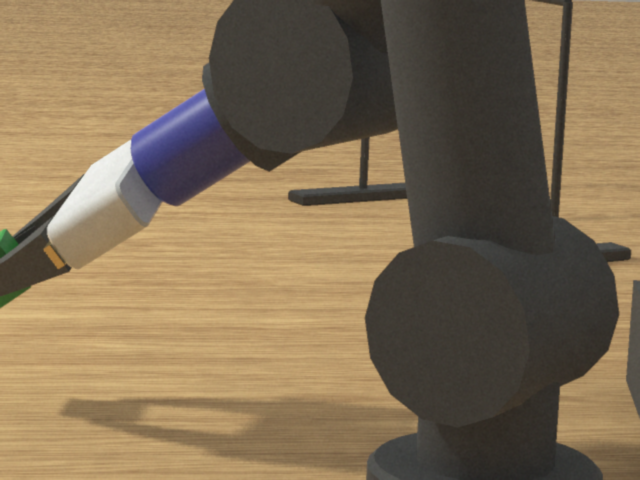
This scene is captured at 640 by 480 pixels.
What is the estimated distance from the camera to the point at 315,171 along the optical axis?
240.0cm

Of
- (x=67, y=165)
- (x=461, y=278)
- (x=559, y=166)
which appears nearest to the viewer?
(x=461, y=278)

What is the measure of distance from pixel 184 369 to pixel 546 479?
0.402 meters

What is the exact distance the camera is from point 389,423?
4.801ft

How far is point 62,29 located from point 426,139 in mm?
2470

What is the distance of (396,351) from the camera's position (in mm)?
1227

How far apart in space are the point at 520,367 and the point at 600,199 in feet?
3.752

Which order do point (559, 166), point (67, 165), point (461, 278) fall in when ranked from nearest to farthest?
point (461, 278)
point (559, 166)
point (67, 165)

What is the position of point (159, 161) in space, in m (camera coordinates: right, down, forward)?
(-0.101, -0.049, 1.382)

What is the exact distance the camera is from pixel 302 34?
130.8cm

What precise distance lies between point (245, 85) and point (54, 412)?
274mm

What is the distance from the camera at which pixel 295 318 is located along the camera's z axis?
173.9 cm

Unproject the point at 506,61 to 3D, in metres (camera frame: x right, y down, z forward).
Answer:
(0.103, -0.099, 1.209)

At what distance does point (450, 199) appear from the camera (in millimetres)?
1214

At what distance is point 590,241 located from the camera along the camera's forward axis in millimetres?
1272

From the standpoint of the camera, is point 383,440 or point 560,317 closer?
point 560,317

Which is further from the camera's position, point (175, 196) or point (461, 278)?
point (175, 196)

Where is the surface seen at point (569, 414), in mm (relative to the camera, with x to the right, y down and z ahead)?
(171, 120, 1503)

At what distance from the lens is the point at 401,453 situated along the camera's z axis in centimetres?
128.1

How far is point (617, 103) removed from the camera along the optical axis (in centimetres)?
303.4

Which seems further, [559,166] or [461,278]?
[559,166]

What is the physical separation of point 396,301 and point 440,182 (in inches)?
2.79

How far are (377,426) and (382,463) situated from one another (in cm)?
19.5
